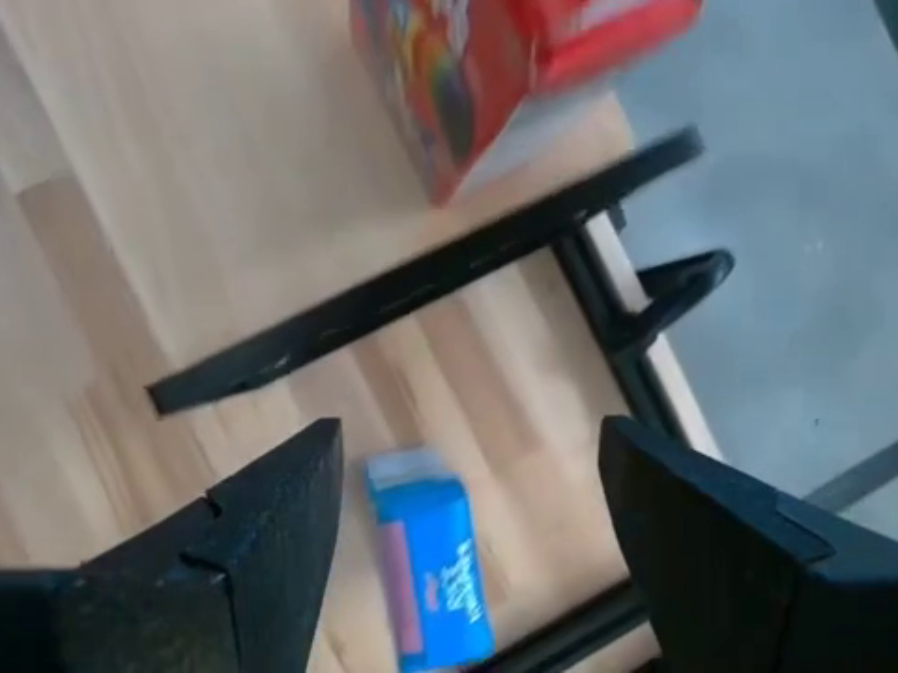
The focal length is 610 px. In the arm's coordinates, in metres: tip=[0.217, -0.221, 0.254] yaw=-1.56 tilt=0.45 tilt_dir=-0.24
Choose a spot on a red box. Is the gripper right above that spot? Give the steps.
Red box: at (491, 66)
Spot straight below the gripper: (388, 400)
Gap right in the image ≈ 0.005 m
Gap up in the image ≈ 0.077 m
Image right, in the arm's axes = (cos(yaw), sin(yaw)) = (cos(-1.56), sin(-1.56)) = (0.011, -1.000)
Image up, in the arm's axes = (-sin(yaw), cos(yaw)) = (1.000, 0.011)
Move = gap right · image right + gap up · image up = 0.005 · (0.011, -1.000) + 0.077 · (1.000, 0.011) = (0.077, -0.004) m
Goal = tip + move = (0.217, -0.221) + (0.077, -0.004) = (0.294, -0.225) m
Length of the move = √(0.077² + (-0.004)²) = 0.077 m
Lined up (within 0.02 m)? 0.077 ≥ 0.02, so no
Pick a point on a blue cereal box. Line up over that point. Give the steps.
Blue cereal box: at (416, 488)
Spot straight below the gripper: (388, 400)
Gap right in the image ≈ 0.005 m
Gap up in the image ≈ -0.034 m
Image right, in the arm's axes = (cos(yaw), sin(yaw)) = (cos(-1.56), sin(-1.56)) = (0.011, -1.000)
Image up, in the arm's axes = (-sin(yaw), cos(yaw)) = (1.000, 0.011)
Move = gap right · image right + gap up · image up = 0.005 · (0.011, -1.000) + (-0.034) · (1.000, 0.011) = (-0.034, -0.005) m
Goal = tip + move = (0.217, -0.221) + (-0.034, -0.005) = (0.183, -0.226) m
Length of the move = √((-0.034)² + (-0.005)²) = 0.034 m
Lined up to begin with (within 0.02 m)? 0.034 ≥ 0.02, so no
